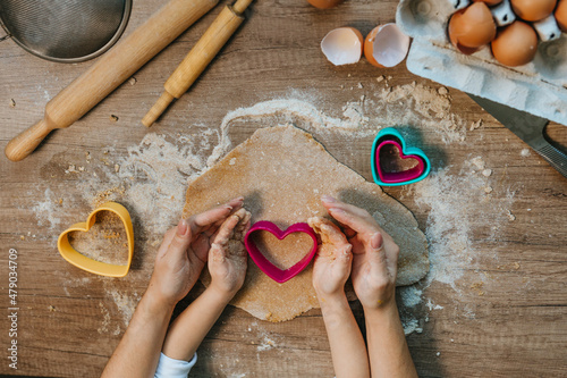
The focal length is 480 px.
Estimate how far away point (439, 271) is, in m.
0.53
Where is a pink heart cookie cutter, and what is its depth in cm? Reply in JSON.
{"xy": [280, 236], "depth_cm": 49.6}
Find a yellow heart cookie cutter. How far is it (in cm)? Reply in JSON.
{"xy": [90, 261], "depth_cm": 54.7}
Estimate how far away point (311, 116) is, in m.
0.52
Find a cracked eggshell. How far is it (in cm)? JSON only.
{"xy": [386, 45], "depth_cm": 49.1}
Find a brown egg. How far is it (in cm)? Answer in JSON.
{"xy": [515, 44], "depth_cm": 40.9}
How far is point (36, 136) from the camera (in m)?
0.53
